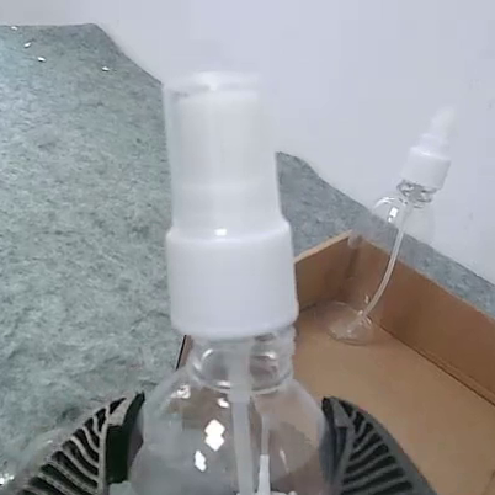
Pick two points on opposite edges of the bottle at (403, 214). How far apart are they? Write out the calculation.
Actual span: about 13.5 cm
Edge pixels: (333, 335), (449, 137)
Apparent span = sqrt((449 - 333)^2 + (335 - 137)^2) = 229 px
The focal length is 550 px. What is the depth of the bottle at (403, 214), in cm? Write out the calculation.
Distance from the camera = focal length * actual span / apparent span = 550 * 13.5 / 229 = 32.4 cm
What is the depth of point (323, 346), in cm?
34.1
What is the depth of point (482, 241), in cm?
46.2
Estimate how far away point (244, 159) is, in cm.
9.0
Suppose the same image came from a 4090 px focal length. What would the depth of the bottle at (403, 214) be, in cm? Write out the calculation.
Distance from the camera = focal length * actual span / apparent span = 4090 * 13.5 / 229 = 241.1 cm
